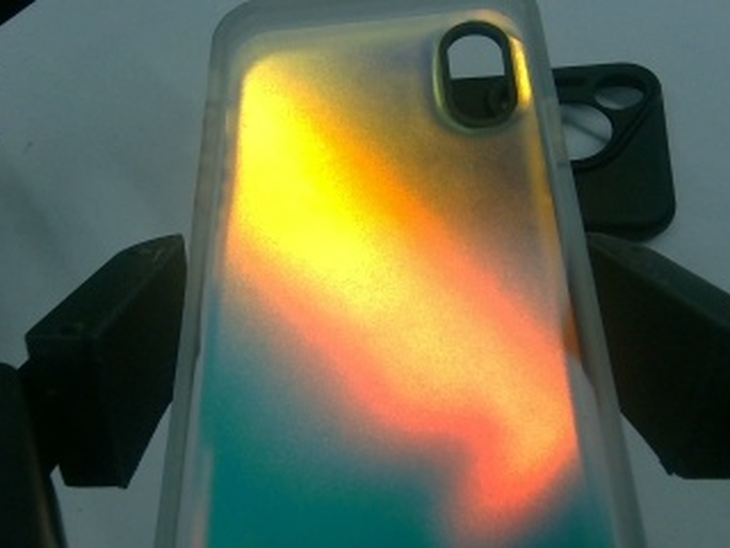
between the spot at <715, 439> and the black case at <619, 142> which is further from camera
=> I'd go with the black case at <619, 142>.
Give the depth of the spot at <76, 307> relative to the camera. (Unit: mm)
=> Close to 70 millimeters.
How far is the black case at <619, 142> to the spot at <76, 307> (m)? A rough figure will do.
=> They're about 0.18 meters apart.
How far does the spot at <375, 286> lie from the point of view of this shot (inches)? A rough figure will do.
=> Estimated at 3 inches.
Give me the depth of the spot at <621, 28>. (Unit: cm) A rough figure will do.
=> Roughly 22 centimeters from the viewpoint.
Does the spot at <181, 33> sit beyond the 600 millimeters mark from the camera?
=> Nope
